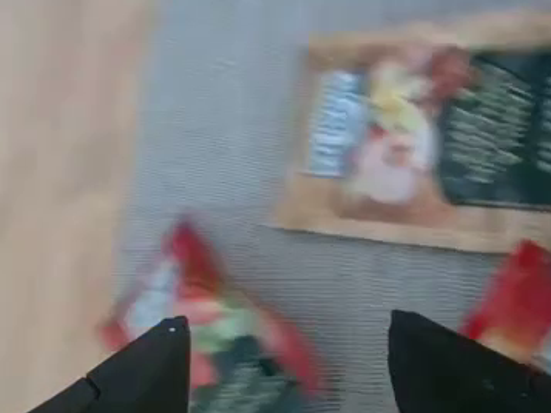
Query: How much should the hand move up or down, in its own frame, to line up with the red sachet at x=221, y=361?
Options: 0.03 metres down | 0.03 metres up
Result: 0.03 metres down
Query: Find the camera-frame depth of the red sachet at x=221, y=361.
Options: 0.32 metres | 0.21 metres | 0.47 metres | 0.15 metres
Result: 0.15 metres
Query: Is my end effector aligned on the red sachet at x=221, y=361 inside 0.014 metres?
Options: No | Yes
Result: No
